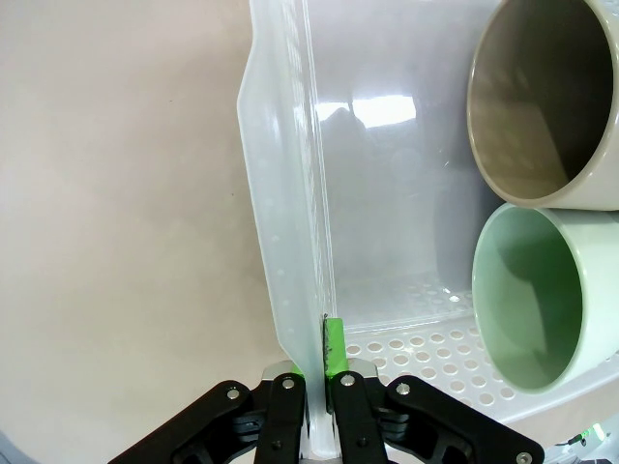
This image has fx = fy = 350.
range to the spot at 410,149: 162 millimetres
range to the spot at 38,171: 155 millimetres
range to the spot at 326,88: 151 millimetres
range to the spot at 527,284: 158 millimetres
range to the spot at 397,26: 140 millimetres
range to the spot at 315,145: 161 millimetres
